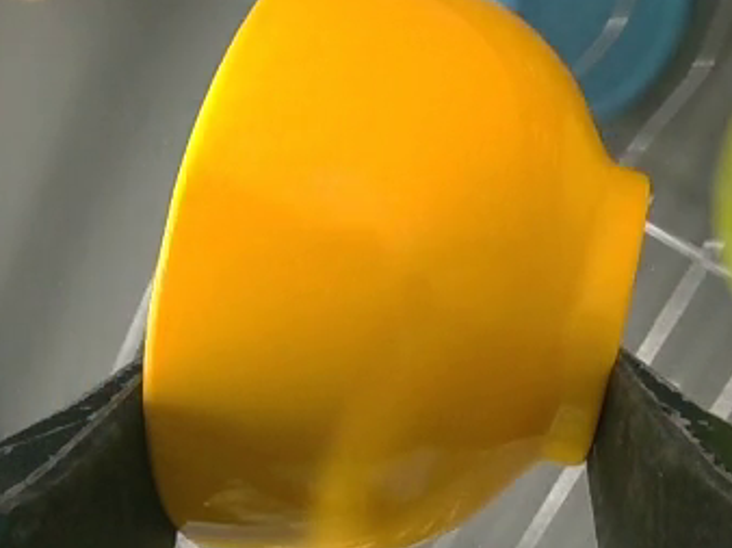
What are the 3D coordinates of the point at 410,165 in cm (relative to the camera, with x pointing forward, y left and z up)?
(10.9, -0.6, 1.4)

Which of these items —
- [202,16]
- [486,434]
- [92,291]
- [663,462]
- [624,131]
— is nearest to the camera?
[663,462]

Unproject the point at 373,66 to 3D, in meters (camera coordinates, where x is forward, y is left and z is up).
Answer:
(0.112, -0.001, 0.028)

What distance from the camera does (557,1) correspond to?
246 mm

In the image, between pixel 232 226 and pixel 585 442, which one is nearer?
pixel 232 226

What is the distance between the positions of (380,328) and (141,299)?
0.413 meters

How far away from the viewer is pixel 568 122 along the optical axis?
123mm

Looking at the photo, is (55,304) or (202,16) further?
(55,304)

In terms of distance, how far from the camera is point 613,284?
12.1 cm

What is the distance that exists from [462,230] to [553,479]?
0.255 metres

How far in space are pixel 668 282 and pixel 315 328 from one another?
23.6cm

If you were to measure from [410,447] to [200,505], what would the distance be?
3.0 cm

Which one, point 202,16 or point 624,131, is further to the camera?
point 202,16

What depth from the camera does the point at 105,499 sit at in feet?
0.333

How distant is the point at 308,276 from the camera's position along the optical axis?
0.351 feet

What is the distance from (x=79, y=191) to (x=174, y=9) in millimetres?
133

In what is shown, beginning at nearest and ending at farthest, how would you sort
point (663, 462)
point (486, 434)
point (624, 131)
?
point (663, 462) < point (486, 434) < point (624, 131)

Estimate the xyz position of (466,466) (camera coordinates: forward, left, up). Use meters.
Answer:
(0.121, -0.014, -0.027)

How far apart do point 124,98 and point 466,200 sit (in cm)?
44.5

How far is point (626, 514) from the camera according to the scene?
0.115 m

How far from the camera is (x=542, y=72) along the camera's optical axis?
124 mm

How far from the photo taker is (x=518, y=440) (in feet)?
0.404

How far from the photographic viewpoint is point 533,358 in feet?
0.388
